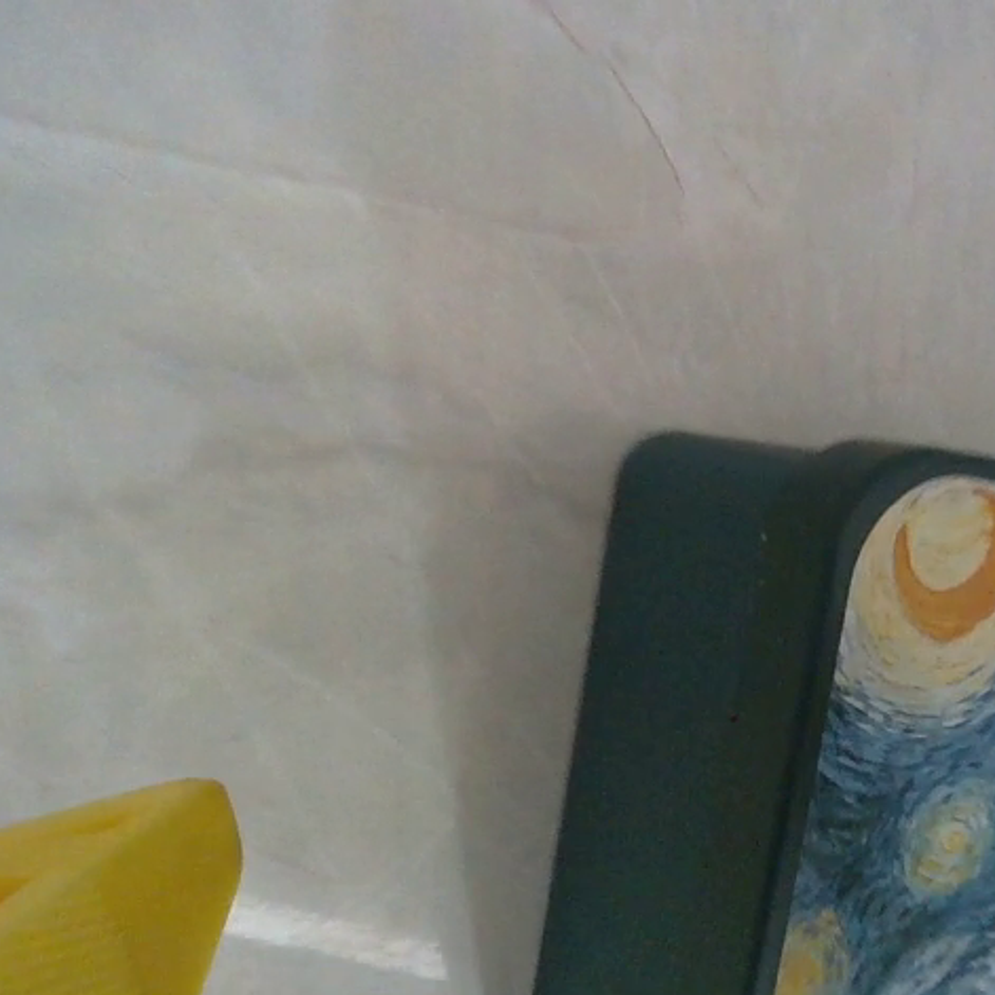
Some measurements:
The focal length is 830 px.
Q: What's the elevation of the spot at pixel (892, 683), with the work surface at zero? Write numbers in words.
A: Three inches
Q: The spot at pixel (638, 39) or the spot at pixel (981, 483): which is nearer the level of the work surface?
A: The spot at pixel (638, 39)
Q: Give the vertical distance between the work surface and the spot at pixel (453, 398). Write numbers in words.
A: Zero inches
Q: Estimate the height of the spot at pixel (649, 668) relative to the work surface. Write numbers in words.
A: One inch
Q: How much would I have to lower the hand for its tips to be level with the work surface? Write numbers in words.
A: Three inches
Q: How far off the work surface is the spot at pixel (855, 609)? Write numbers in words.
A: Three inches
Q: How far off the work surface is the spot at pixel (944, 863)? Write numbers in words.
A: Three inches
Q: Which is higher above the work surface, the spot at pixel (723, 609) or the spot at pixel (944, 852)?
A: The spot at pixel (944, 852)
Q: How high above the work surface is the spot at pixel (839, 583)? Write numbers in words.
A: Three inches
